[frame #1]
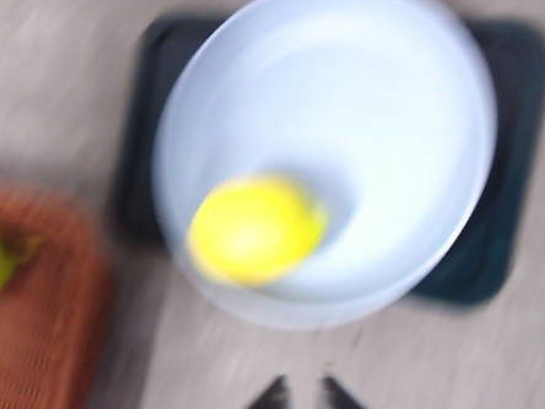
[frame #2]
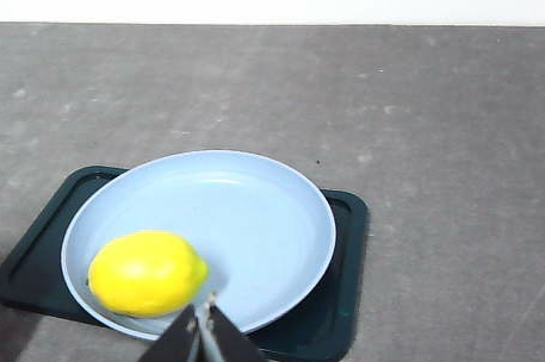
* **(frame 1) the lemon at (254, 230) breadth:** 0.074 m
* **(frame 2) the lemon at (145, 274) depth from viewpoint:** 0.336 m
